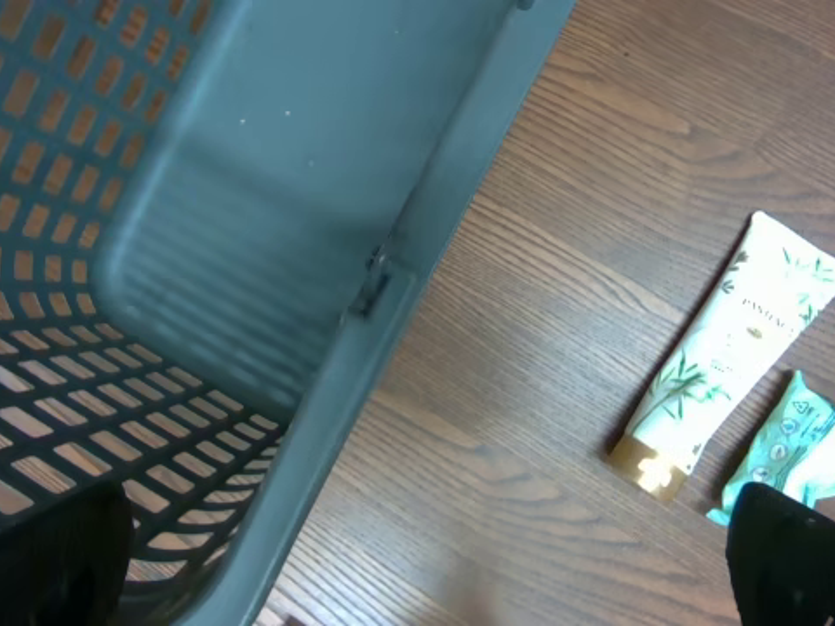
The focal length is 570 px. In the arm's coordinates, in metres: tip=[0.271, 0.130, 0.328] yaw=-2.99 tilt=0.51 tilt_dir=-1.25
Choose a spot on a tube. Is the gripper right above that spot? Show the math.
Tube: pixel (785, 279)
Spot straight below the gripper: (462, 381)
Gap right in the image ≈ 0.224 m
Gap up in the image ≈ 0.075 m
Image right, in the arm's axes = (cos(yaw), sin(yaw)) = (cos(-2.99), sin(-2.99)) = (-0.989, -0.151)
Image up, in the arm's axes = (-sin(yaw), cos(yaw)) = (0.151, -0.989)
Move = gap right × image right + gap up × image up = 0.224 × (-0.989, -0.151) + 0.075 × (0.151, -0.989) = (-0.210, -0.108) m
Target = tip + move = (0.271, 0.130) + (-0.210, -0.108) = (0.061, 0.022) m
Distance to move = √((-0.210)² + (-0.108)²) = 0.236 m
Lined up (within 0.02 m)? 0.236 ≥ 0.02, so no
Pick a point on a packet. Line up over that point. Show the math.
Packet: pixel (820, 454)
Spot straight below the gripper: (462, 381)
Gap right in the image ≈ 0.234 m
Gap up in the image ≈ -0.042 m
Image right, in the arm's axes = (cos(yaw), sin(yaw)) = (cos(-2.99), sin(-2.99)) = (-0.989, -0.151)
Image up, in the arm's axes = (-sin(yaw), cos(yaw)) = (0.151, -0.989)
Move = gap right × image right + gap up × image up = 0.234 × (-0.989, -0.151) + (-0.042) × (0.151, -0.989) = (-0.238, 0.006) m
Target = tip + move = (0.271, 0.130) + (-0.238, 0.006) = (0.033, 0.136) m
Distance to move = √((-0.238)² + 0.006²) = 0.238 m
Lined up to begin with (within 0.02 m)? 0.238 ≥ 0.02, so no
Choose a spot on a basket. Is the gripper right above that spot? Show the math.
Basket: pixel (173, 174)
Spot straight below the gripper: (462, 381)
Gap right in the image ≈ -0.240 m
Gap up in the image ≈ 0.166 m
Image right, in the arm's axes = (cos(yaw), sin(yaw)) = (cos(-2.99), sin(-2.99)) = (-0.989, -0.151)
Image up, in the arm's axes = (-sin(yaw), cos(yaw)) = (0.151, -0.989)
Move = gap right × image right + gap up × image up = -0.240 × (-0.989, -0.151) + 0.166 × (0.151, -0.989) = (0.262, -0.128) m
Target = tip + move = (0.271, 0.130) + (0.262, -0.128) = (0.533, 0.002) m
Distance to move = √(0.262² + (-0.128)²) = 0.292 m
Lined up (within 0.02 m)? 0.292 ≥ 0.02, so no
